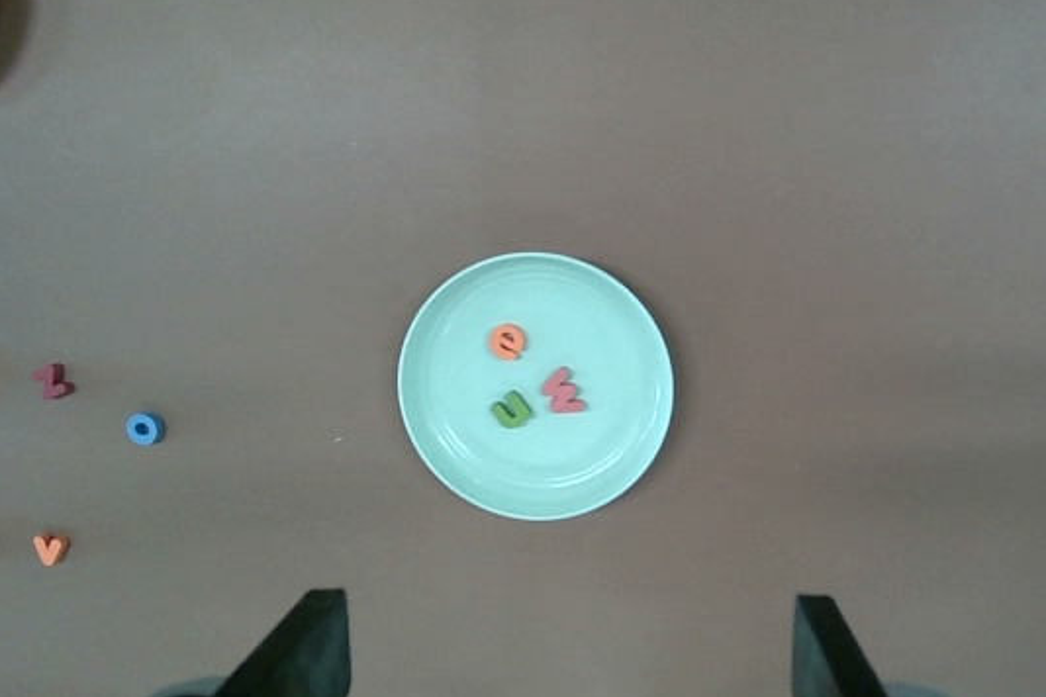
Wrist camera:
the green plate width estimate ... 0.20 metres.
